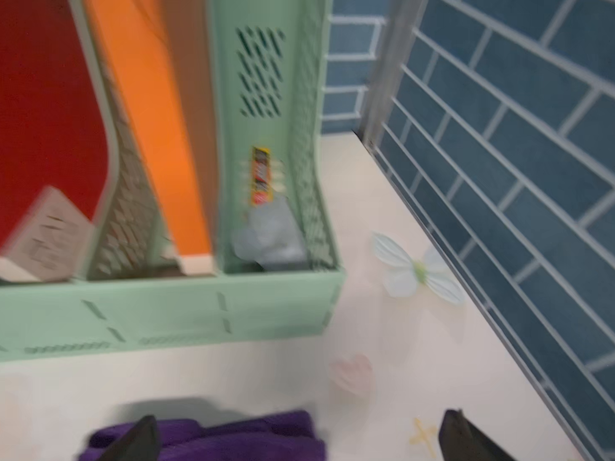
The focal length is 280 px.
| sideways move to the green file organizer at x=146, y=315 | left by 4.0 inches |
| sideways offset of the purple cloth at x=233, y=459 from fingertips | left by 1.5 inches |
| camera depth of the green file organizer at x=146, y=315 | 7.8 inches |
